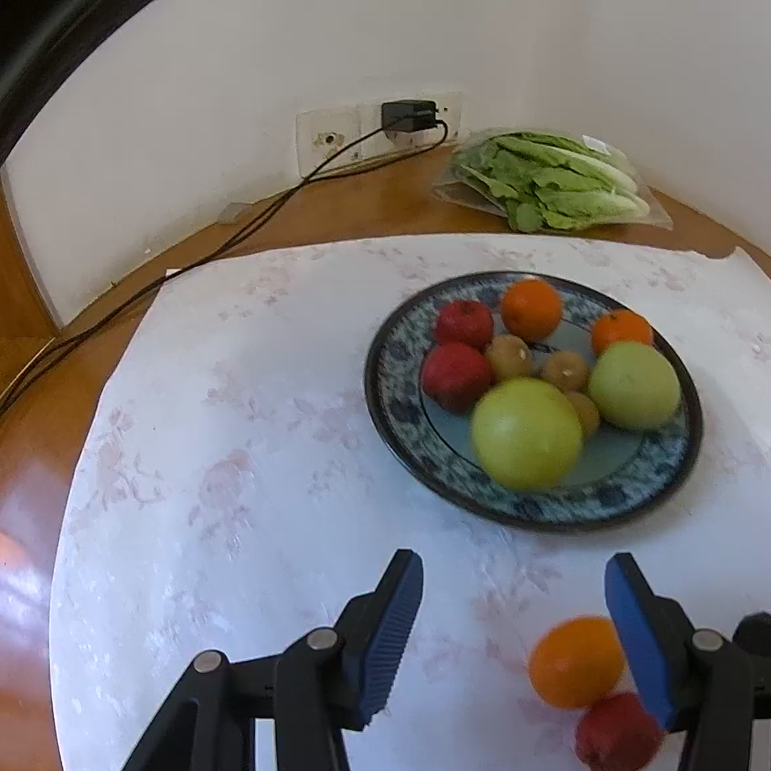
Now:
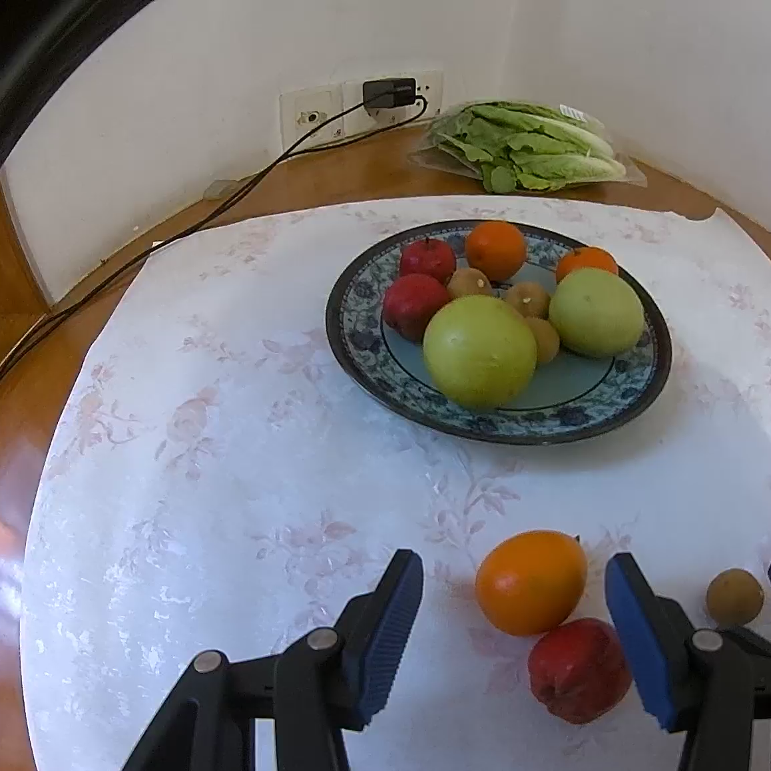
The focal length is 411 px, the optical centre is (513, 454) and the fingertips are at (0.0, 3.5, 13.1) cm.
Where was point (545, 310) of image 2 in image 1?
[585, 384]
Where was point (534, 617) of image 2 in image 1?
[582, 695]
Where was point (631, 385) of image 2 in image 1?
[665, 460]
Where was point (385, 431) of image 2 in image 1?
[429, 508]
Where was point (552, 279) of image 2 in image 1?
[587, 342]
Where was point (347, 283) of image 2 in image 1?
[382, 344]
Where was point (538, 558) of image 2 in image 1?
[588, 645]
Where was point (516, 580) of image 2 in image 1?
[569, 665]
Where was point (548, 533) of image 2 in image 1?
[595, 619]
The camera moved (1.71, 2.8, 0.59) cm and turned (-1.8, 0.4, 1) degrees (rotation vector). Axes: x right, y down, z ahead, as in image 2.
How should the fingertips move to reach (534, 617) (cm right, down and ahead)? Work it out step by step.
Match in image 1: (582, 695)
Lens distortion: too large to triangulate
Depth ≈ 11.3 cm
Right of the camera ≈ 0.6 cm
Down from the camera ≈ 4.7 cm
From the fingertips = (right, down, depth) - fingertips = (0.6, 4.7, 11.3) - (0.0, 3.5, 13.1) = (0.6, 1.2, -1.8) cm
Between the fingers? yes
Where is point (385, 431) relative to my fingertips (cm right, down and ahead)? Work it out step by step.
Match in image 1: (429, 508)
Lens distortion: small
With the camera's turn undone = (429, 508) rotated by (1.8, -0.4, -1) degrees = (427, 496)
Parallax in y = 496 - 431 = 65 px
Pixels from centre = 496 - 454 = 42 px
Depth = (focal length · move down - pixels from centre · move ahead) / parallax = (411 · 2.8 - 42 · 0.59) / 65 = (1150.8 - 24.78) / 65 = 1126.02 / 65 = 17.3 cm
Right of the camera ≈ -5.6 cm
Down from the camera ≈ -1.0 cm
From the fingertips = (right, down, depth) - fingertips = (-5.6, -1.0, 17.3) - (0.0, 3.5, 13.1) = (-5.6, -4.5, 4.2) cm
Between the fingers? no
